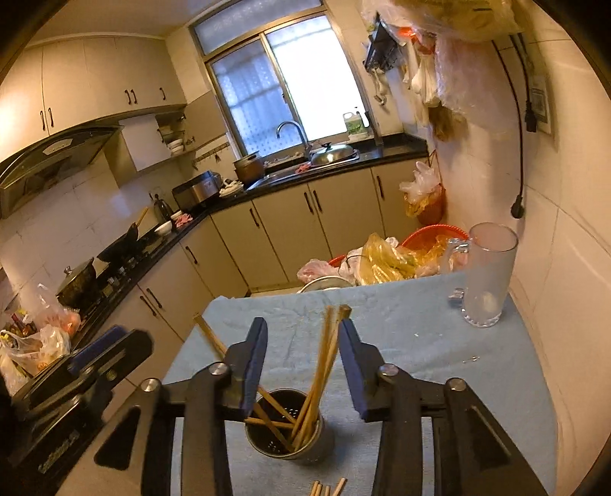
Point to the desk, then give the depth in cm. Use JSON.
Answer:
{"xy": [439, 343], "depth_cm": 30.3}

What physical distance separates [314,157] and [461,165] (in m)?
0.939

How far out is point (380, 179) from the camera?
116.8cm

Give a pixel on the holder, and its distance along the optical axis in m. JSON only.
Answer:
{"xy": [285, 439], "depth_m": 0.197}

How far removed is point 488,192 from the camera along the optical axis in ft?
1.639

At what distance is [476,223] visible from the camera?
2.111ft

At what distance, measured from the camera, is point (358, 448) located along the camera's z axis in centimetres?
22.1

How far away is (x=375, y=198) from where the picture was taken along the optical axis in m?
1.240

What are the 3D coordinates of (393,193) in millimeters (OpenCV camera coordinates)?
(515, -388, 1193)

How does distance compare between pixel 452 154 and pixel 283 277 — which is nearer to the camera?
pixel 452 154

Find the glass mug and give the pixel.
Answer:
[487,272]

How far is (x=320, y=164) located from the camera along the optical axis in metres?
1.353

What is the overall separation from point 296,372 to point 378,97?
5.411 feet

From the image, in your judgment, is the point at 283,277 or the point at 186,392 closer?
the point at 186,392

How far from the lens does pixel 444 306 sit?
355 millimetres

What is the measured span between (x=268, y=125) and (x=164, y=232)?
1211mm

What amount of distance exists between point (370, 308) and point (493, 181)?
0.507 m

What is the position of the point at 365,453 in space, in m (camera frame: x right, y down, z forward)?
(0.080, 0.237, 0.212)

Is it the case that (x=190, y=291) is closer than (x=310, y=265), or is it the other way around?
(x=310, y=265)

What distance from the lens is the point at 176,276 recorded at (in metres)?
1.185
